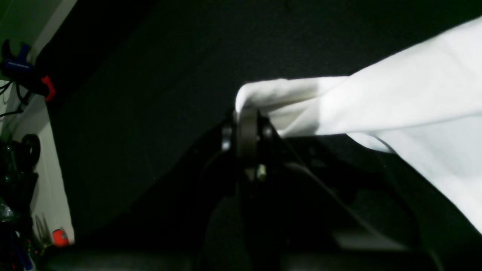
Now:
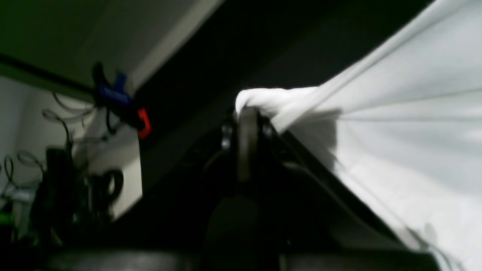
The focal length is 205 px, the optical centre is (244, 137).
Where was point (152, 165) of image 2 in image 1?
[63, 125]
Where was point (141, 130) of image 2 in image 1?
[47, 96]
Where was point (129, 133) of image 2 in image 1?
[38, 100]
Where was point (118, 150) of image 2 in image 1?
[32, 118]
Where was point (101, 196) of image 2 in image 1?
[23, 159]
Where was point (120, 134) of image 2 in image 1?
[31, 103]
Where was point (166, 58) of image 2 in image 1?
[60, 22]
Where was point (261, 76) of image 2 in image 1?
[131, 35]
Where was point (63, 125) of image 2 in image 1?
out of view
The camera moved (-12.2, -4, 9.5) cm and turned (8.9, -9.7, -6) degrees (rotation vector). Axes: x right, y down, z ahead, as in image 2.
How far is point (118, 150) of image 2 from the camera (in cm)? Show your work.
In image 1: (32, 118)
Lens distortion: too large to triangulate
Estimated depth ~ 44.8 cm
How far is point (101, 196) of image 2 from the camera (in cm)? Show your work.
In image 1: (23, 159)
Lens distortion: too large to triangulate
Estimated depth ~ 40.0 cm
